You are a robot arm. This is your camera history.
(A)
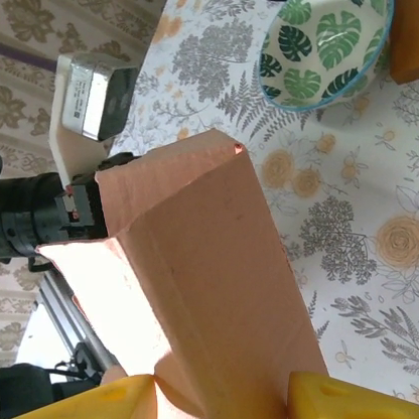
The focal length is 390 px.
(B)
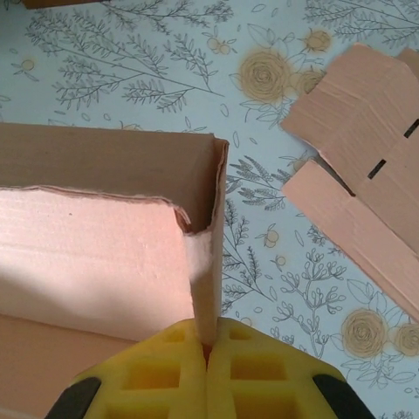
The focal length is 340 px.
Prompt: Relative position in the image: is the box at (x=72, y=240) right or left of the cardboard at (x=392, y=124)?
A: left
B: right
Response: A

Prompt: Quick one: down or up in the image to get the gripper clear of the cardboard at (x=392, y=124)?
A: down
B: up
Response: A

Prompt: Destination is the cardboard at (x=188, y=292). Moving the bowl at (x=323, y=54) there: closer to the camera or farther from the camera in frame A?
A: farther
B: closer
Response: B

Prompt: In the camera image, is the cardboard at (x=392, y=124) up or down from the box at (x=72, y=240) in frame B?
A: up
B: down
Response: A

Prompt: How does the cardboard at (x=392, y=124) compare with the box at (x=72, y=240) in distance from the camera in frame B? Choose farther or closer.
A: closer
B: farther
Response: B

